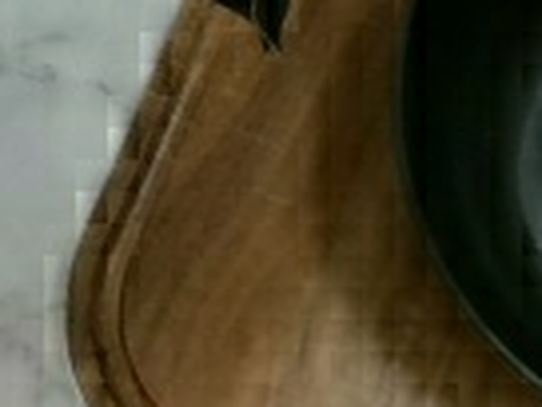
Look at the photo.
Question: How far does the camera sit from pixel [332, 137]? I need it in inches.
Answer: About 13.7 inches

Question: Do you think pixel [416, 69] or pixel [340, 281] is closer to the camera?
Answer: Pixel [416, 69]

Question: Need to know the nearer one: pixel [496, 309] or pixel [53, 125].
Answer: Pixel [496, 309]

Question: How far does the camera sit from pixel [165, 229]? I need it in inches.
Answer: About 13.6 inches

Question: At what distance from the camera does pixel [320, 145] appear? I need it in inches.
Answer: About 13.7 inches

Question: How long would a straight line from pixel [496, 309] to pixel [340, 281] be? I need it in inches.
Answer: About 1.9 inches

